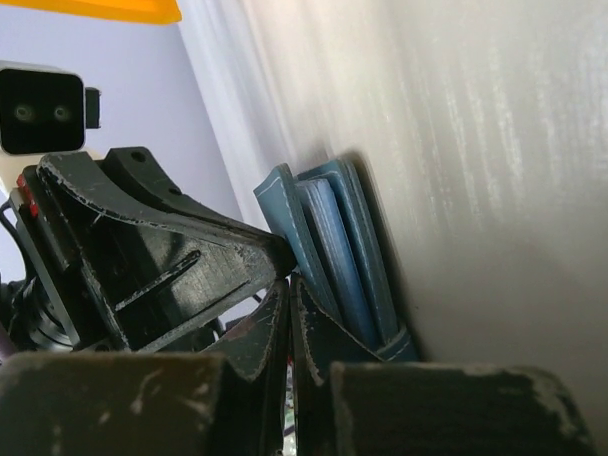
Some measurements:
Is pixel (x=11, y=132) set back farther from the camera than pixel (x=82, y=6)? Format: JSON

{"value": true}

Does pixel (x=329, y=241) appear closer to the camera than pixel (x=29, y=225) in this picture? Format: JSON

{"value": true}

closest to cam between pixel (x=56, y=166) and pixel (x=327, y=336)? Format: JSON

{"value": "pixel (x=327, y=336)"}

